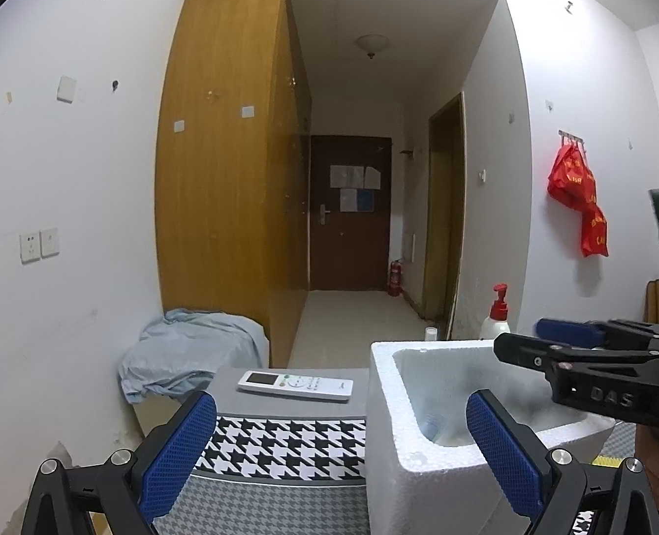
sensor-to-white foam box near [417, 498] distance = 12.8cm
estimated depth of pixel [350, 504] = 24.7cm
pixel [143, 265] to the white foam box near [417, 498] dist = 147.2cm
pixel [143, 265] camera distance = 125.4cm
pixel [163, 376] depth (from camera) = 94.7cm
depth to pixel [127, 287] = 110.9cm
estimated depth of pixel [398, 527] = 13.6cm
